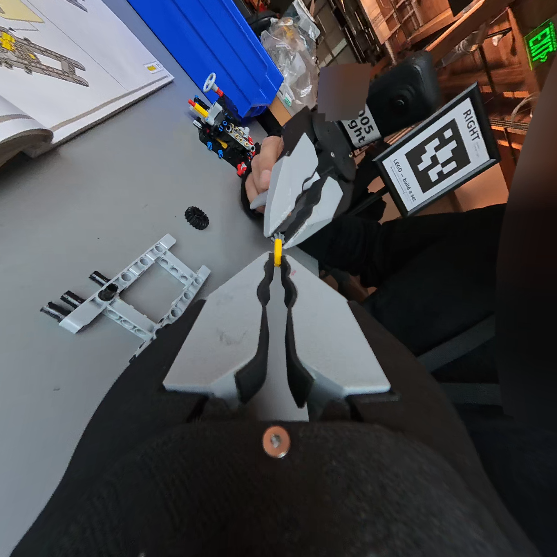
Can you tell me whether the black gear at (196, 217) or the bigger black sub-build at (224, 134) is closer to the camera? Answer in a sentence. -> The black gear is nearer.
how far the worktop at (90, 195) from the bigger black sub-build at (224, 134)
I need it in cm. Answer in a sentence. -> It comes to 22.0 cm.
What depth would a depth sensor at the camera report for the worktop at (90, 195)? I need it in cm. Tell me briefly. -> Depth: 14.1 cm.
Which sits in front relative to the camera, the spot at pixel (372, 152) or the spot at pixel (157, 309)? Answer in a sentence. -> The spot at pixel (157, 309) is in front.
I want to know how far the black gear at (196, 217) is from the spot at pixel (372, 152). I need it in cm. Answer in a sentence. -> It comes to 114.9 cm.
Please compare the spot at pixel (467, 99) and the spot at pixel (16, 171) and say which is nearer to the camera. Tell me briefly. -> Should be the spot at pixel (16, 171).
